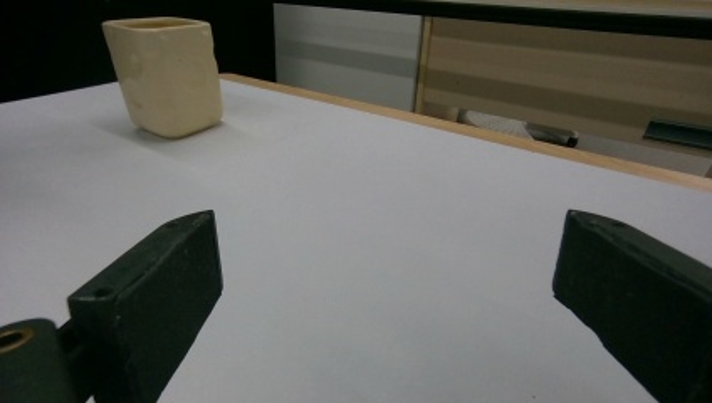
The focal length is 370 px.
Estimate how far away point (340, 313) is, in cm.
19.7
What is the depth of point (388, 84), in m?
1.563
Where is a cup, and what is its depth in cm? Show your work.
Location: (165, 76)
Edges: (119, 83), (216, 66)
Span in pixels = √((216 - 119)² + (83 - 66)²) = 98 px
Physical span ≈ 10.1 cm
Distance = focal length × physical span / span in pixels = 370 × 10.1 / 98 = 38.1 cm
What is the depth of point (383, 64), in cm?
153.4
